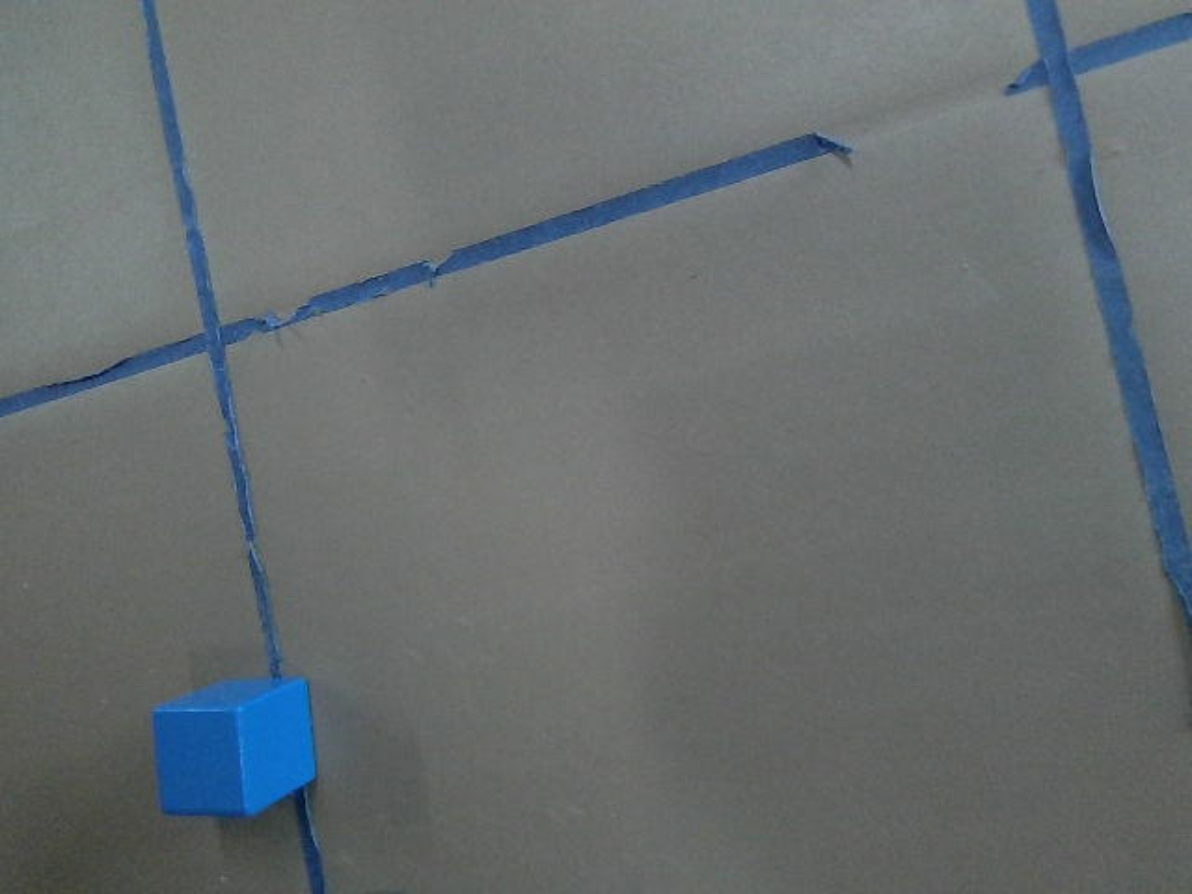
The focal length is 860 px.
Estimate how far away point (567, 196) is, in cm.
38.3
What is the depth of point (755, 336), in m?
0.36
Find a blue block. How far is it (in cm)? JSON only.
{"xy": [233, 740], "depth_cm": 37.7}
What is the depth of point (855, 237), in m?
0.35
